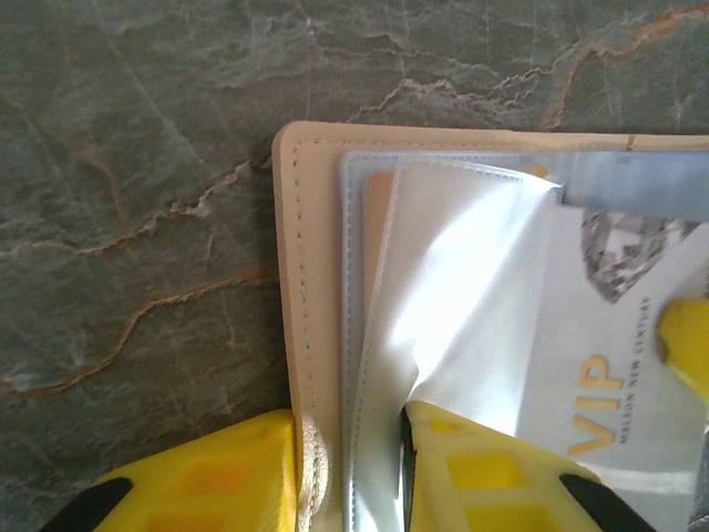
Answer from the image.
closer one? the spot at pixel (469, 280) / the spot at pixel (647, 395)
the spot at pixel (469, 280)
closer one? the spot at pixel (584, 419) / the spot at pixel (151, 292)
the spot at pixel (151, 292)
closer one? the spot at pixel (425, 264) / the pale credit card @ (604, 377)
the spot at pixel (425, 264)
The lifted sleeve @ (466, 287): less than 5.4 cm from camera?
no
